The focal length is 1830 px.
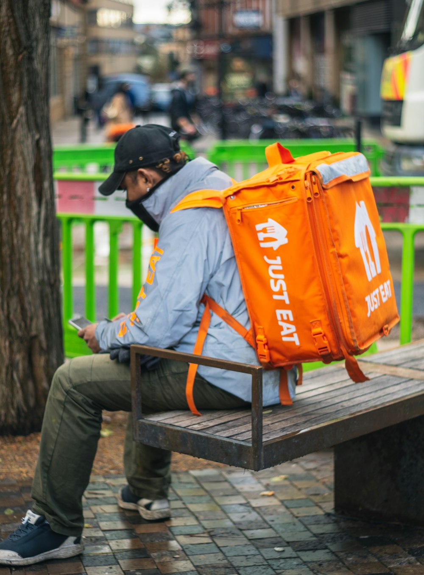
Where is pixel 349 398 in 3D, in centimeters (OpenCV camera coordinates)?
(51, 41, 673)

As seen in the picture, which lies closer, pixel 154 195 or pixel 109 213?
pixel 154 195

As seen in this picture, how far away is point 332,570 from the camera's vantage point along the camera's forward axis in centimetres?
653

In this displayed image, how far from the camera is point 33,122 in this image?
8766 mm

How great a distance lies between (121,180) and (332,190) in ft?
3.90

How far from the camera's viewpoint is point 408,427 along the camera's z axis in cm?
721

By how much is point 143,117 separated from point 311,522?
59.6 meters

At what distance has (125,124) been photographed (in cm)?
2939

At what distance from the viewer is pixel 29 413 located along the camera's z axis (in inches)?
360

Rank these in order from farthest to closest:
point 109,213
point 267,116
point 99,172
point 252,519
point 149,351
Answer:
point 267,116
point 99,172
point 109,213
point 252,519
point 149,351

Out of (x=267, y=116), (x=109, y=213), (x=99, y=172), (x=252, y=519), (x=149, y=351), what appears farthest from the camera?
(x=267, y=116)

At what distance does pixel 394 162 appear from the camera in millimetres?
20672

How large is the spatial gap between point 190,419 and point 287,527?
1345mm

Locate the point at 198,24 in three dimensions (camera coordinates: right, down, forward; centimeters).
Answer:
(-36, -690, 4787)

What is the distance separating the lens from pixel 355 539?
280 inches

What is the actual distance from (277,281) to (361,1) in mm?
57273

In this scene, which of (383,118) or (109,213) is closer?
(109,213)

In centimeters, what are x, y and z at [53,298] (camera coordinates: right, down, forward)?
(-80, 5, 920)

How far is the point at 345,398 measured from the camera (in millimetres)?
6754

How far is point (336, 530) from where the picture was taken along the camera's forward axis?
7.32 m

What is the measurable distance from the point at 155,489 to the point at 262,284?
1.80 metres

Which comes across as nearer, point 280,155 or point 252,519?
point 280,155

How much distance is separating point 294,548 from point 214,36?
198 feet
